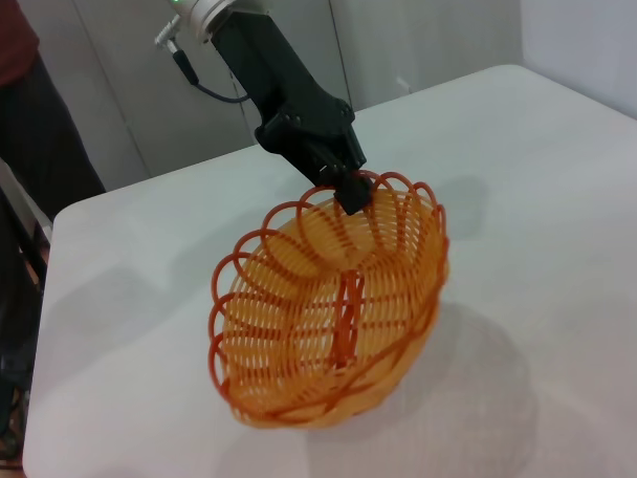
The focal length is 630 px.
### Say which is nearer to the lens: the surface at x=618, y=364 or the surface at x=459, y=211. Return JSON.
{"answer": "surface at x=618, y=364"}

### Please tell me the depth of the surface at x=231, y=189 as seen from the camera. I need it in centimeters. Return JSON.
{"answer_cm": 70.1}

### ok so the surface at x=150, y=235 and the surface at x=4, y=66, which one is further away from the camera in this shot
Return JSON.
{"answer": "surface at x=4, y=66"}

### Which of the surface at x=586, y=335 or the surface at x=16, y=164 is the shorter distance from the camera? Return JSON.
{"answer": "surface at x=586, y=335"}

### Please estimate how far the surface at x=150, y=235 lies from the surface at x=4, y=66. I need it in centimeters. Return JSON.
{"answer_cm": 65.3}

